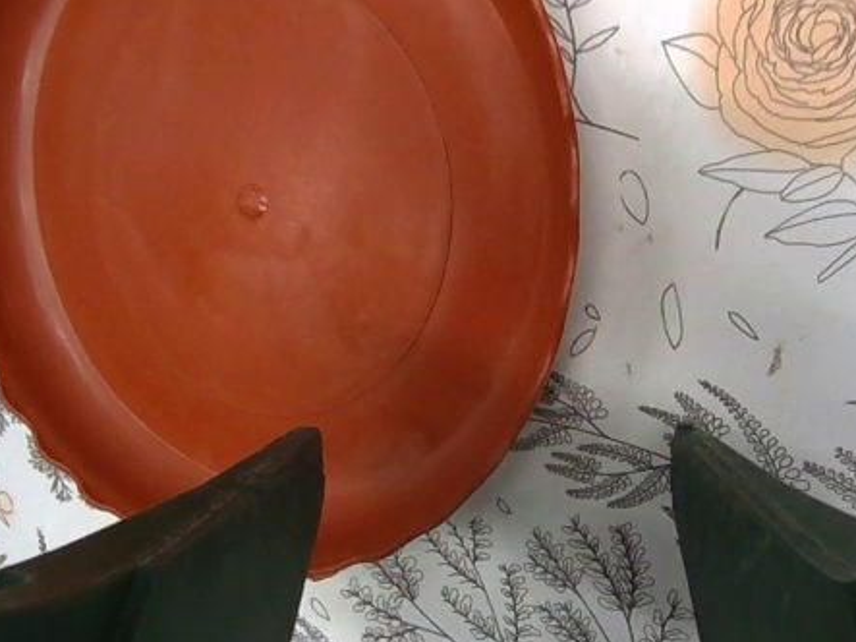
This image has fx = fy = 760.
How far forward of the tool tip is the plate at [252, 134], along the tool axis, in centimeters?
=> 7 cm
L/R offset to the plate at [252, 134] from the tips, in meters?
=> 0.06 m to the left
